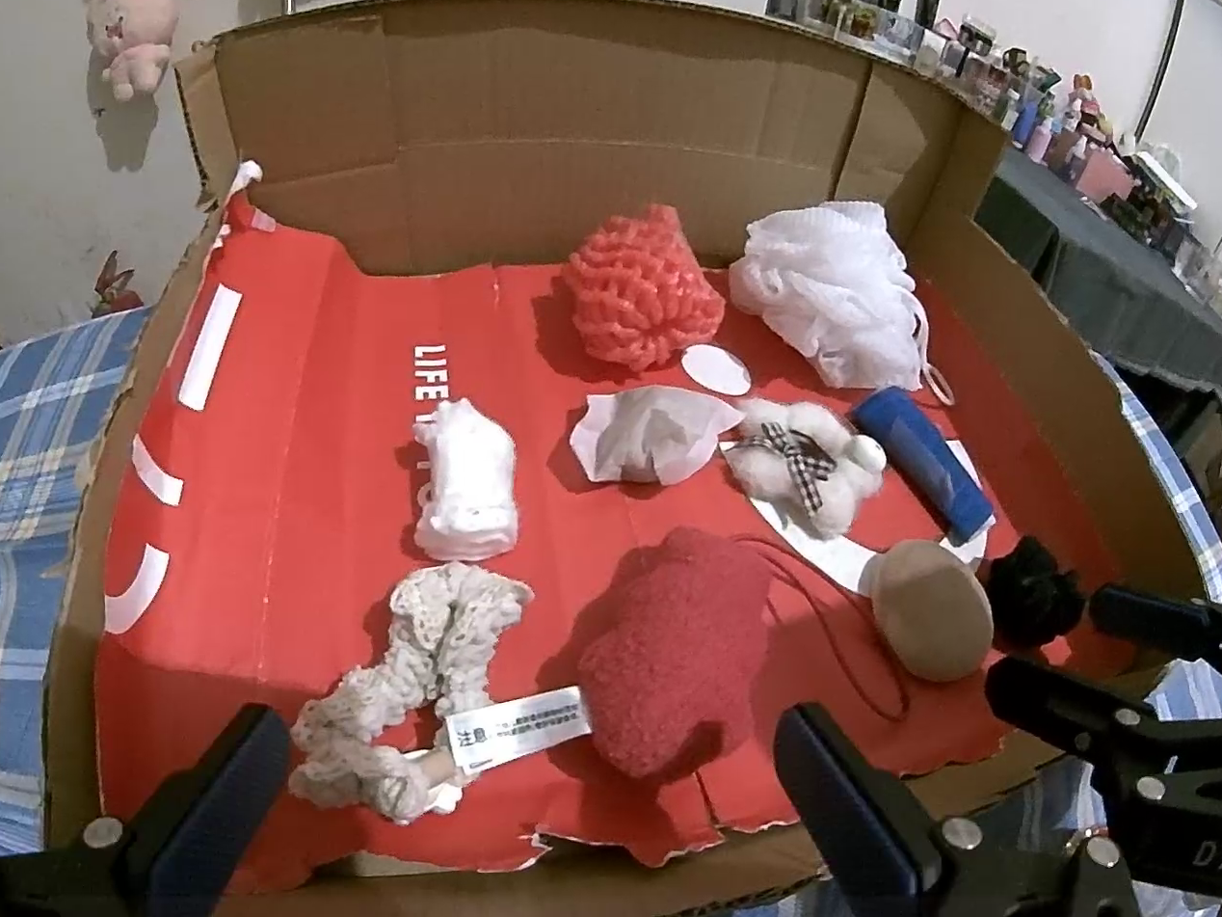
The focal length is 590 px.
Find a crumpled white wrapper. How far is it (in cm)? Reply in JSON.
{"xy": [646, 435], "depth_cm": 18.2}
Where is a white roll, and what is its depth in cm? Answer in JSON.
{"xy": [467, 483], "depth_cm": 17.2}
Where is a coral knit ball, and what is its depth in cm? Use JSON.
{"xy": [641, 290], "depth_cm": 19.2}
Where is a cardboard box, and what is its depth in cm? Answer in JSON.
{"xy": [530, 112], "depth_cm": 19.9}
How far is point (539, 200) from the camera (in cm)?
23.6
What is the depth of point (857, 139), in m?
0.21
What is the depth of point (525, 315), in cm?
24.6
